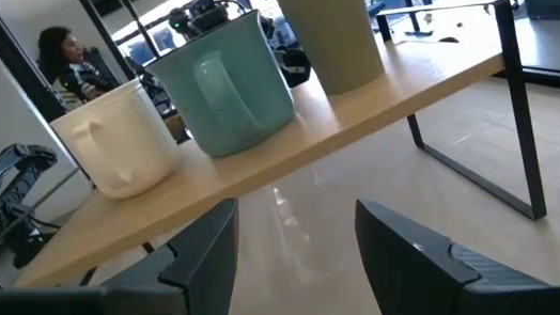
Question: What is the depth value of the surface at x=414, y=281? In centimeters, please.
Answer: 7.4 cm

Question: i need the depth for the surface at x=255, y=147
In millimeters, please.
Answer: 286 mm

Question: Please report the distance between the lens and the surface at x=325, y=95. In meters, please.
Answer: 0.331 m

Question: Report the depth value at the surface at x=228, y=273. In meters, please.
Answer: 0.085 m

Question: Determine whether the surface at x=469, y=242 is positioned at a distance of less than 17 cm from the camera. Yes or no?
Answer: no

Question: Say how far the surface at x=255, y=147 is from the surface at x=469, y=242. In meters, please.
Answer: 0.198 m

